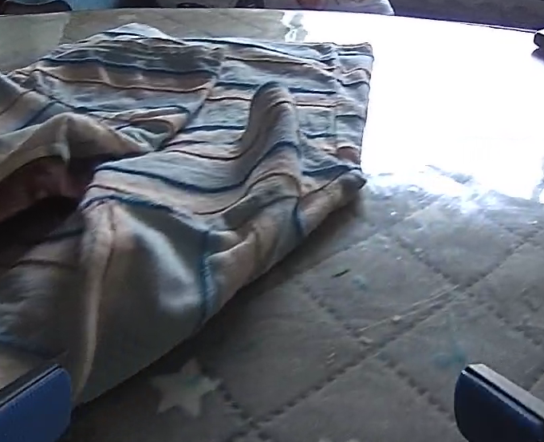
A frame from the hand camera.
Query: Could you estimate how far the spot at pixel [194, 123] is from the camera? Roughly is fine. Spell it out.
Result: Fifteen inches
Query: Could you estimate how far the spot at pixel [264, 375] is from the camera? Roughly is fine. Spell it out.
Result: Eight inches
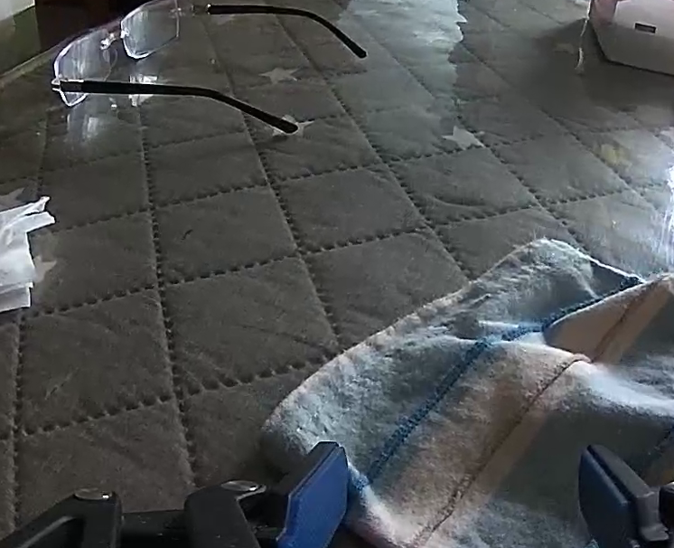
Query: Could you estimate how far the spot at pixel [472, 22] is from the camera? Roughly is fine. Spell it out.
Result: Nineteen inches
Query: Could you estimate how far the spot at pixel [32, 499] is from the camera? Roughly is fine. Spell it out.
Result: Seven inches
